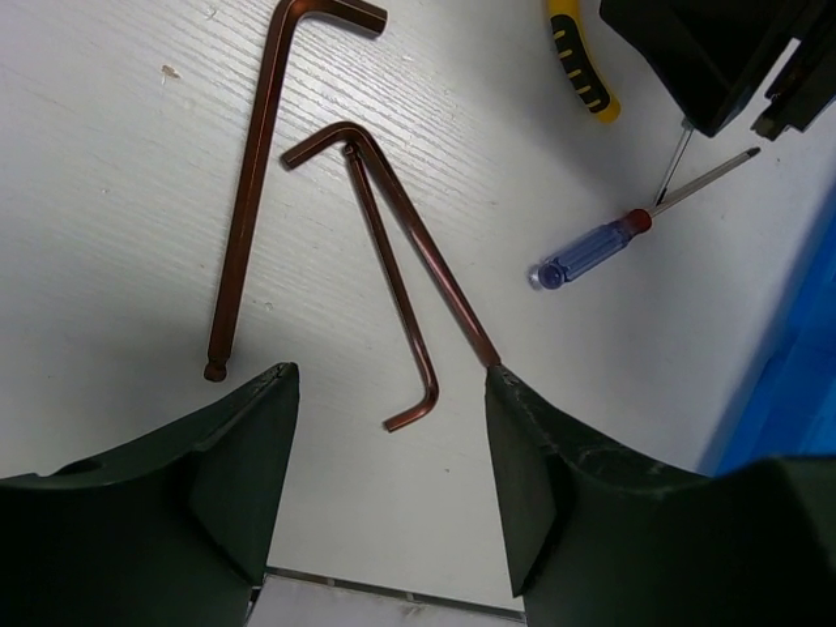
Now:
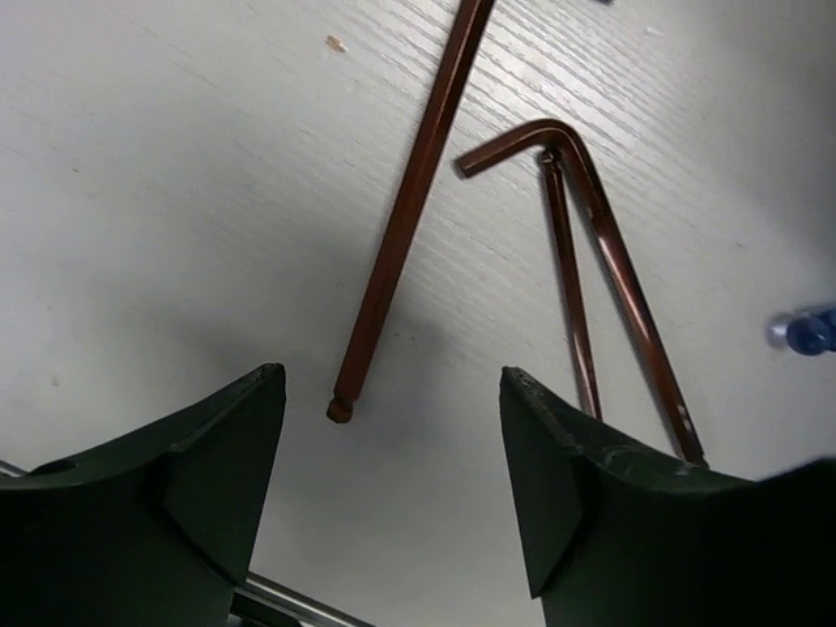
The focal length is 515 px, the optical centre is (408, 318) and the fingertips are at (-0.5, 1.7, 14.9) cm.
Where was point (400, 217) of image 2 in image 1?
[243, 205]
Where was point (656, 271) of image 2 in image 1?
[441, 227]
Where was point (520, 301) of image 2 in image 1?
[347, 261]
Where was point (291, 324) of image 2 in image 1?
[164, 305]
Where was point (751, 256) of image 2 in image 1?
[503, 210]
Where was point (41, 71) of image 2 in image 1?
out of view
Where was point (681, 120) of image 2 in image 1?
[438, 119]
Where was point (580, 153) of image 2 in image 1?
[372, 145]
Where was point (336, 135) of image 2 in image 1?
[180, 143]
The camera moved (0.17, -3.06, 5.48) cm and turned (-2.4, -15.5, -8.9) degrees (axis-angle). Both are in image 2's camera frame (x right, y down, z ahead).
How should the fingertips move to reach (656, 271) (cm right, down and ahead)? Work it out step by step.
Match in image 1: (441, 227)
Lens distortion: small
With the camera's turn undone = (441, 227) rotated by (2.4, 15.5, 8.9) degrees = (604, 216)
Shift in y = 216 − 271 = -55 px
Pixels from centre = 216 − 318 = -102 px
Depth = (focal length × move down − pixels from centre × move ahead) ÷ shift = (515 × (-3.06) − (-102) × 5.48) ÷ (-55) = (-1575.9 − (-558.96)) ÷ (-55) = -1016.94 ÷ (-55) = 18.5 cm
Right of the camera = (x − centre x) × depth ÷ focal length = (656 − 408) × 18.5 ÷ 515 = 8.9 cm
Down from the camera = (y − centre y) × depth ÷ focal length = (271 − 318) × 18.5 ÷ 515 = -1.7 cm
From the fingertips = (right, down, depth) − fingertips = (8.9, -1.7, 18.5) − (-0.5, 1.7, 14.9) = (9.4, -3.4, 3.6) cm
Between the fingers? no
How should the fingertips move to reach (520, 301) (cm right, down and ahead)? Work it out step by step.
Match in image 1: (347, 261)
Lens distortion: small
With the camera's turn undone = (347, 261) rotated by (2.4, 15.5, 8.9) degrees = (498, 241)
Shift in y = 241 − 301 = -60 px
Pixels from centre = 241 − 318 = -77 px
Depth = (focal length × move down − pixels from centre × move ahead) ÷ shift = (515 × (-3.06) − (-77) × 5.48) ÷ (-60) = (-1575.9 − (-421.96)) ÷ (-60) = -1153.94 ÷ (-60) = 19.2 cm
Right of the camera = (x − centre x) × depth ÷ focal length = (520 − 408) × 19.2 ÷ 515 = 4.2 cm
Down from the camera = (y − centre y) × depth ÷ focal length = (301 − 318) × 19.2 ÷ 515 = -0.6 cm
From the fingertips = (right, down, depth) − fingertips = (4.2, -0.6, 19.2) − (-0.5, 1.7, 14.9) = (4.7, -2.3, 4.3) cm
Between the fingers? no
